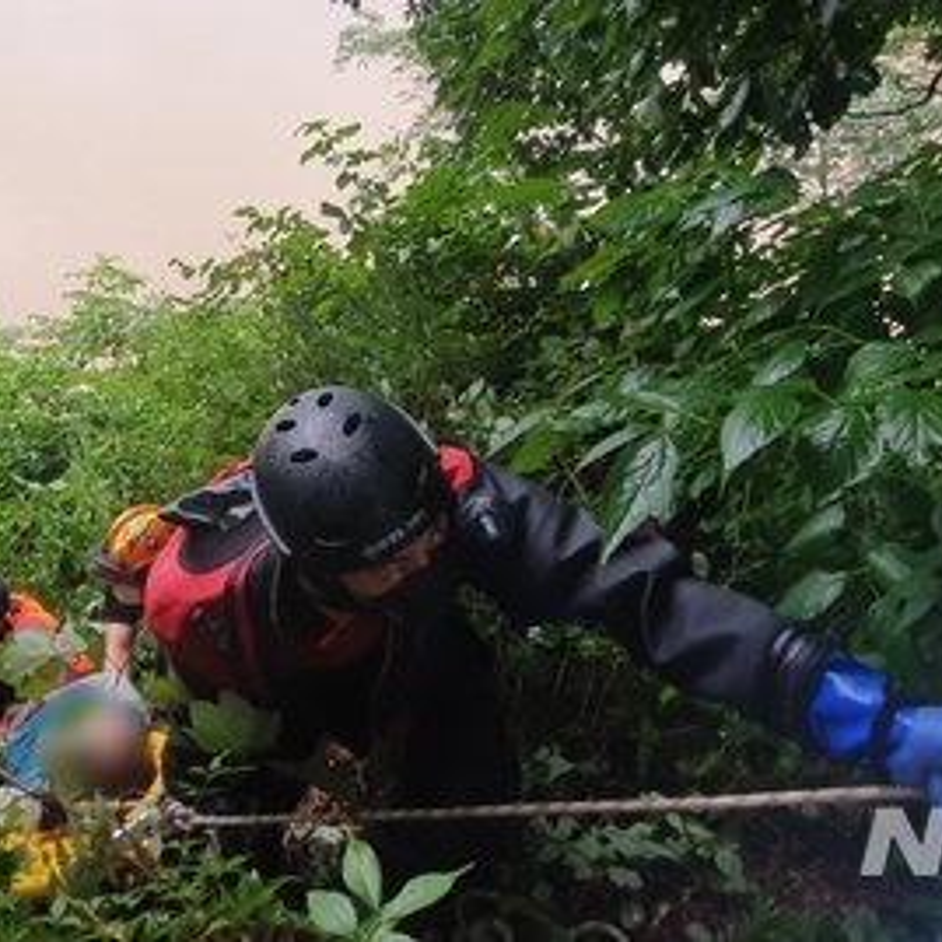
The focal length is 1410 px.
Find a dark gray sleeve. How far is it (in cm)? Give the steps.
Position in the image: (635, 600)
Endpoints: (456, 499), (810, 695)
Apparent size = sqrt((810 - 456)^2 + (695 - 499)^2) = 405 px
True size ≈ 51.7 cm
Depth = focal length * true size / apparent size = 1410 * 51.7 / 405 = 180.0 cm
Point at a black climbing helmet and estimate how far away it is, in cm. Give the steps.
Position in the image: (344, 481)
Endpoints: (253, 446), (442, 516)
Apparent size = sqrt((442 - 253)^2 + (516 - 446)^2) = 202 px
True size ≈ 26.1 cm
Depth = focal length * true size / apparent size = 1410 * 26.1 / 202 = 182.2 cm
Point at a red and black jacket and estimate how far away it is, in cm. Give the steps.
Position in the image: (481, 551)
Endpoints: (145, 593), (824, 649)
Apparent size = sqrt((824 - 145)^2 + (649 - 593)^2) = 681 px
True size ≈ 94.6 cm
Depth = focal length * true size / apparent size = 1410 * 94.6 / 681 = 195.9 cm
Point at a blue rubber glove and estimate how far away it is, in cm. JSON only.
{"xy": [926, 744], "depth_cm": 148.7}
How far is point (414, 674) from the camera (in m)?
2.169
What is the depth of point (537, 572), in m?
1.877
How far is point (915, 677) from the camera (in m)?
1.589
